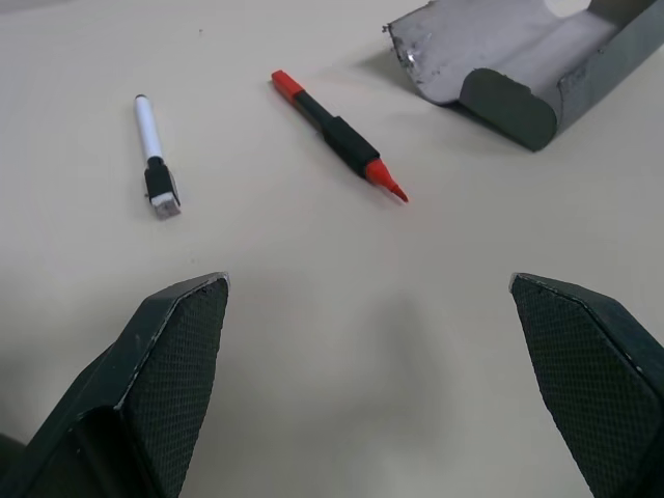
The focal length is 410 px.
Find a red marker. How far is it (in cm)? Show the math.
Pixel: (347, 142)
Endpoints: (331, 147), (350, 126)
Size in pixels = sqrt((350 - 331)**2 + (147 - 126)**2) = 28 px
Real size ~ 1.5 cm
Distance = focal length * real size / size in pixels = 410 * 1.5 / 28 = 22.0 cm
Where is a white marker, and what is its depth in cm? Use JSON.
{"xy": [162, 192], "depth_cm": 19.7}
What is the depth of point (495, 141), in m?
0.221
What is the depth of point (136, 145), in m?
0.233
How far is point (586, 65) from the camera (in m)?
0.204
